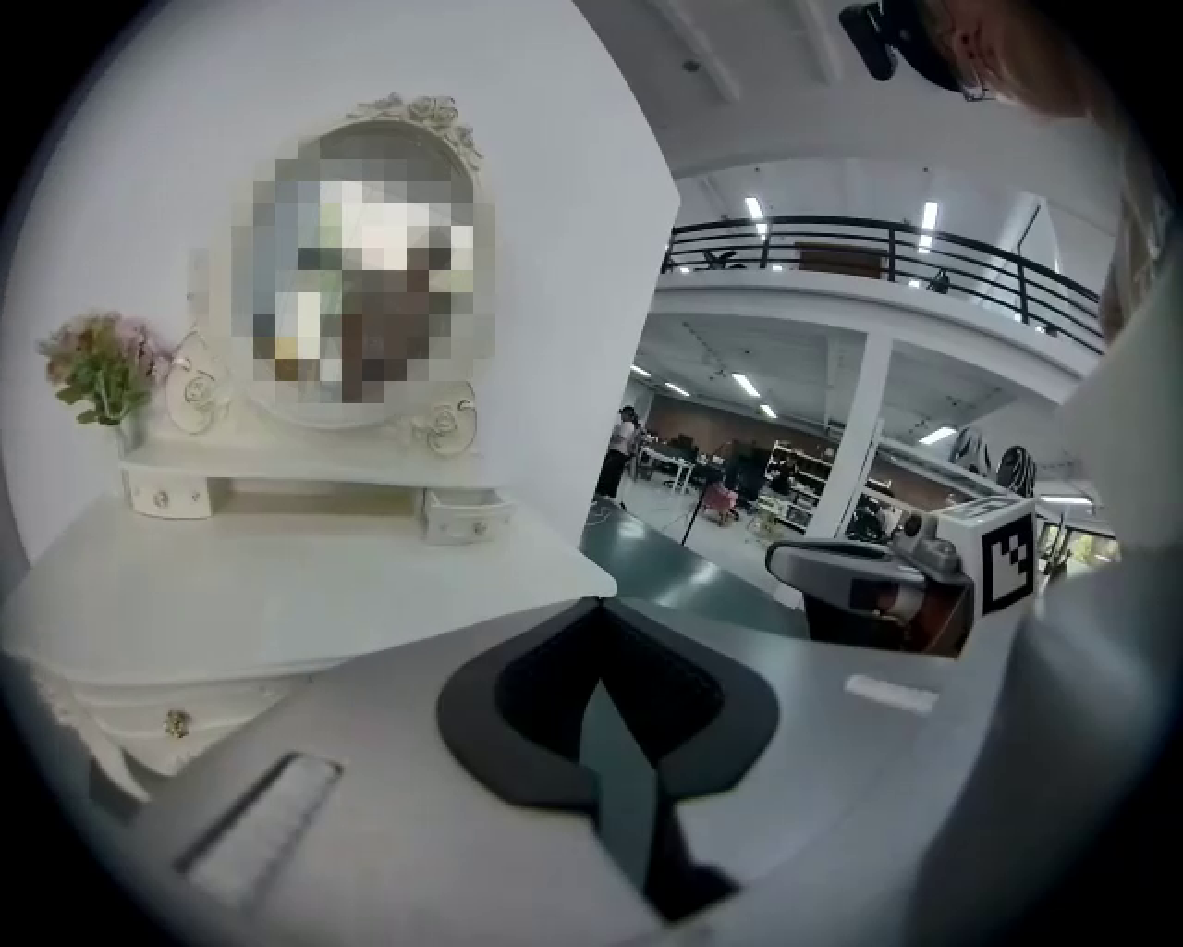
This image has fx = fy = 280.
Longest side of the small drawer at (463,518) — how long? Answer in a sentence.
The length of the small drawer at (463,518) is about 16.3 centimeters.
